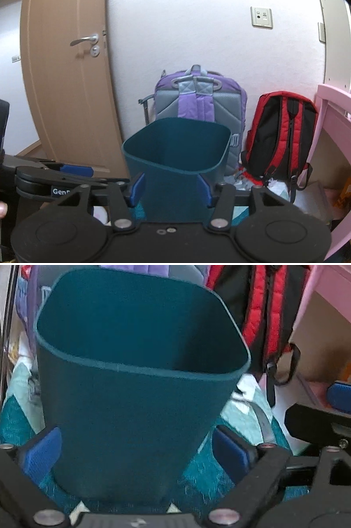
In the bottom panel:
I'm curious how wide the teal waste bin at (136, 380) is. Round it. 0.18 meters
